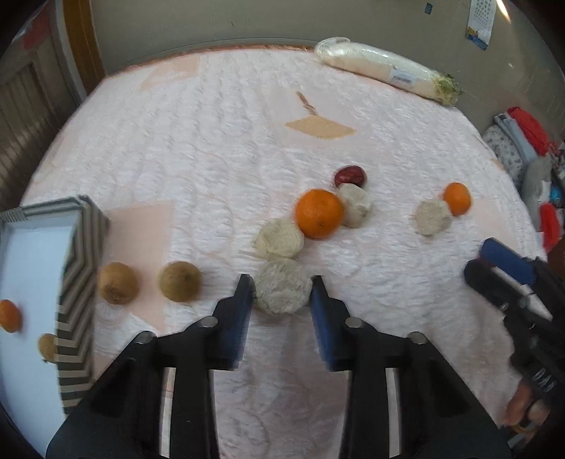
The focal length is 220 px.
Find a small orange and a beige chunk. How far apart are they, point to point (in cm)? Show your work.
Small orange: pixel (318, 212), depth ≈ 13.1 cm
Beige chunk: pixel (432, 217), depth ≈ 14.4 cm
Gap in the image plane ≈ 9.9 cm
Depth gap = 14.4 − 13.1 = 1.3 cm
Straight-line distance = √(gap in the image plane² + depth gap²) = √(9.9² + 1.3²) = 10.0 cm
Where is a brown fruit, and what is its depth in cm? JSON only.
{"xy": [118, 287], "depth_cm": 10.0}
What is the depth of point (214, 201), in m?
0.155
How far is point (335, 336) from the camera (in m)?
0.073
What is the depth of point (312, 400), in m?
0.097
